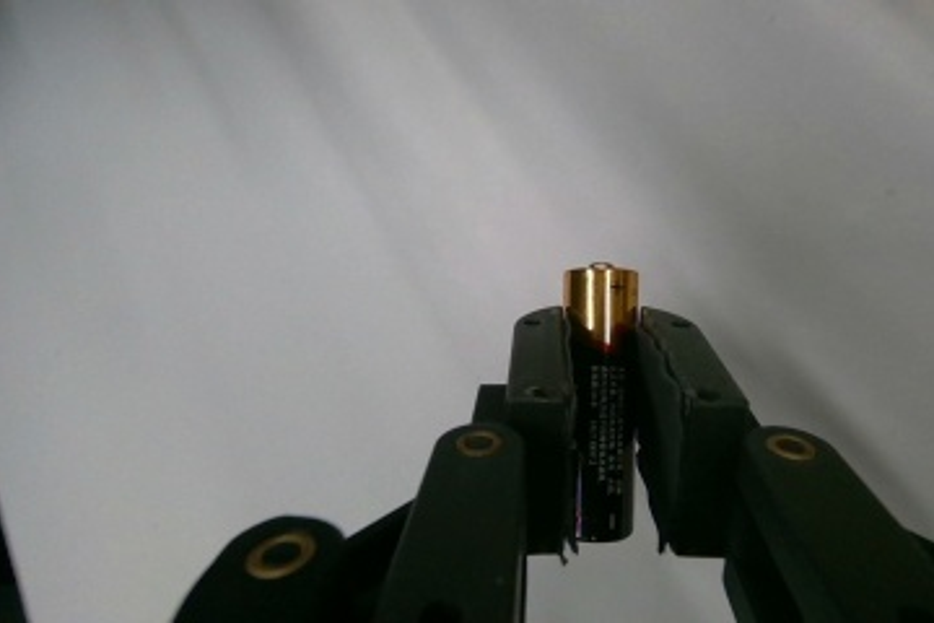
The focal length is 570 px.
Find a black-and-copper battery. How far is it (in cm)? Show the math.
Pixel: (600, 286)
Opposite edges: (600, 263), (600, 541)
Size in the image = 541 - 263 = 278 px
Real size: about 4.4 cm
Distance = focal length * real size / size in the image = 570 * 4.4 / 278 = 9.0 cm
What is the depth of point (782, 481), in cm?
6.1
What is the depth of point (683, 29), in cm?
16.3
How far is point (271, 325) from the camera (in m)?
0.170
